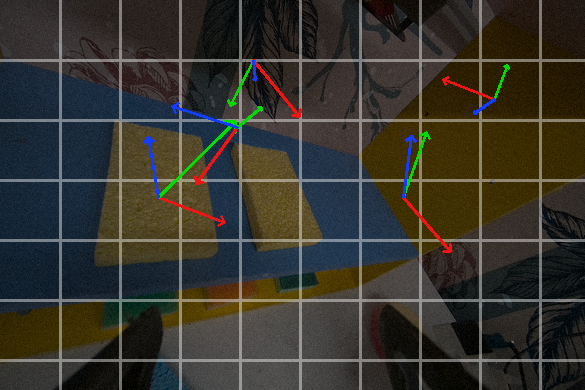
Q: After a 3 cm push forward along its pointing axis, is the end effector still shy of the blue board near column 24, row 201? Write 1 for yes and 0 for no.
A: 1
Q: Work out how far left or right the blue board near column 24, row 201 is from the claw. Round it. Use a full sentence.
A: I need to move sideways to line up with the blue board near column 24, row 201, and the move is 16 cm to the left.
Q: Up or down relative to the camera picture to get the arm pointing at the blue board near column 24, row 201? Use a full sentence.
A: As shown by the wrist cam, the gripper reaches the blue board near column 24, row 201 in aim by moving up.
